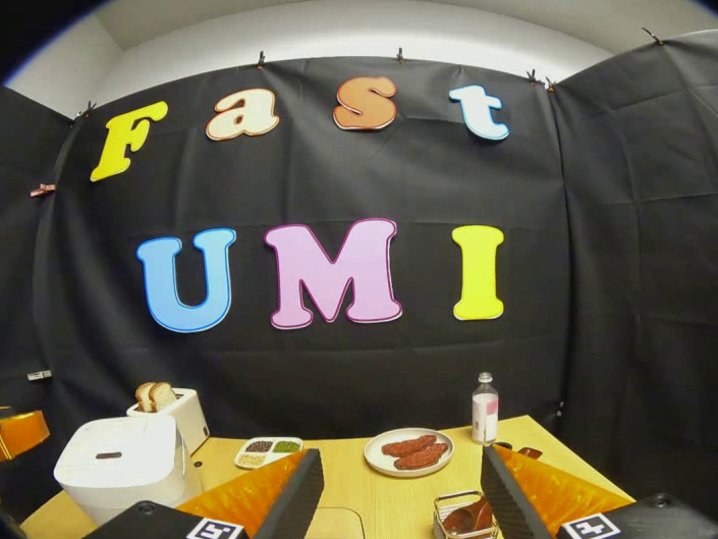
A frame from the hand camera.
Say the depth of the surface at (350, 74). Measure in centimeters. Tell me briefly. That's 93.5 cm.
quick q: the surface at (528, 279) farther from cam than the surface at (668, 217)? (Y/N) Y
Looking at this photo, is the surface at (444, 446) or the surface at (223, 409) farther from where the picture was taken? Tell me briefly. The surface at (223, 409) is deeper.
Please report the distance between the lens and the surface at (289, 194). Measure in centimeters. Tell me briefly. Its depth is about 87.1 cm.
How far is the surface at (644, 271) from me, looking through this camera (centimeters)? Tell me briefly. That's 68.3 cm.
